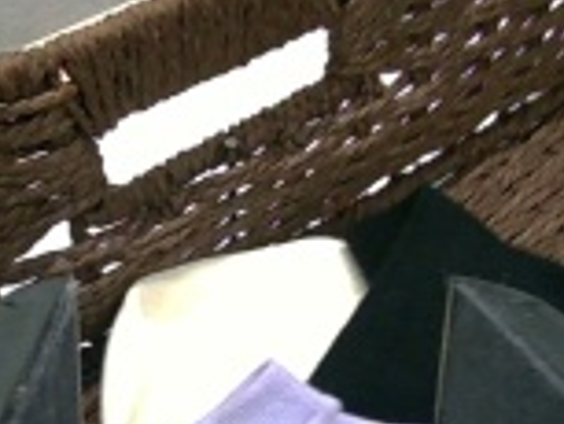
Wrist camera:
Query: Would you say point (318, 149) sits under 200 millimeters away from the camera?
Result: no
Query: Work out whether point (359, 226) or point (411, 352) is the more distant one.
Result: point (359, 226)
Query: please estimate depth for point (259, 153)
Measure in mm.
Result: approx. 244 millimeters
